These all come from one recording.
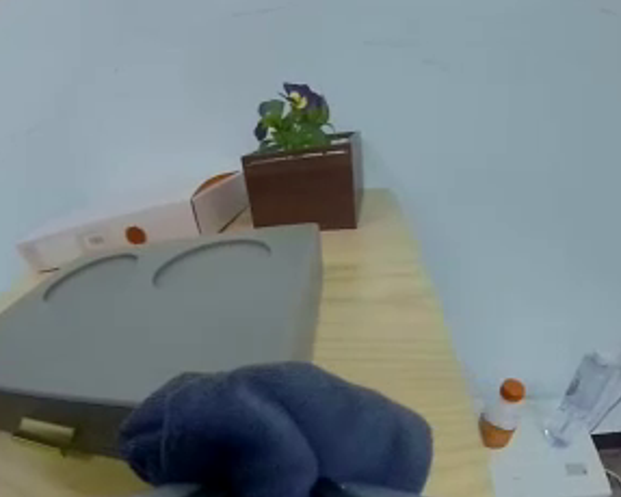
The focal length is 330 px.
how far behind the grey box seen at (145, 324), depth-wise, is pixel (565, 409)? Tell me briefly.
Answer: Roughly 14.2in.
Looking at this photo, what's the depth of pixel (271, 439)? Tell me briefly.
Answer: 3.4in.
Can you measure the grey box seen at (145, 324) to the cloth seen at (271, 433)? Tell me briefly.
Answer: Around 3.9in.
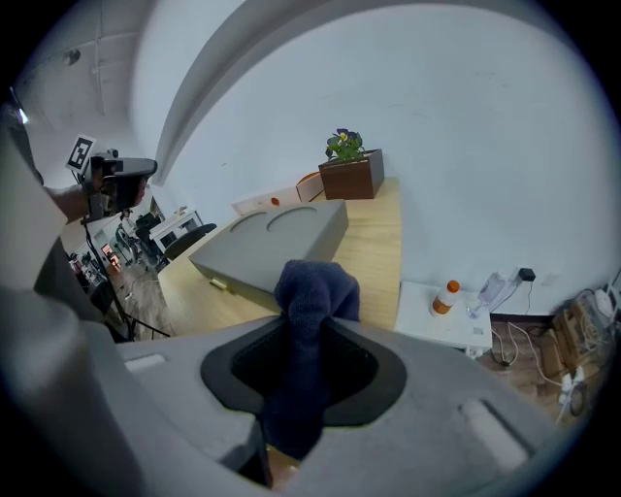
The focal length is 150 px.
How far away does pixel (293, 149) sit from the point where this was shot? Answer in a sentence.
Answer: Pixel (293, 149) sits about 21.2in away.
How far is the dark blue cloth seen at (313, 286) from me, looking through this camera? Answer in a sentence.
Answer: It's about 3.9in away.
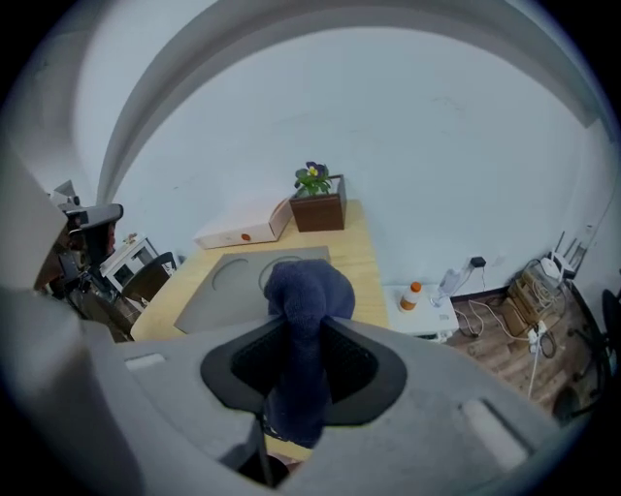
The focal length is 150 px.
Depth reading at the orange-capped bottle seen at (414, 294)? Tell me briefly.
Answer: Around 19.3in.
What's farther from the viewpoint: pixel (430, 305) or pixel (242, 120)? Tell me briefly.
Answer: Probably pixel (430, 305).
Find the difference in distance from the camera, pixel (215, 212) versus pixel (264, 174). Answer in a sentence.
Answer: It's 6.2in deeper.
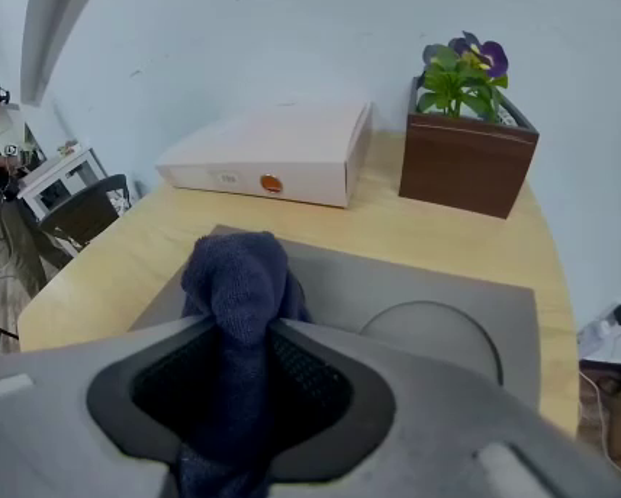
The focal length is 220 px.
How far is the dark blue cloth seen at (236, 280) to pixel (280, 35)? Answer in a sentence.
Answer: That's roughly 17.4in.
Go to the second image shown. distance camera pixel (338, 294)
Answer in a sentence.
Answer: It's about 4.2in away.
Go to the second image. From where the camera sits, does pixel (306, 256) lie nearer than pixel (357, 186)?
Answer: yes
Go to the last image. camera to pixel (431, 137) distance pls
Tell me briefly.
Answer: 7.6in or so.
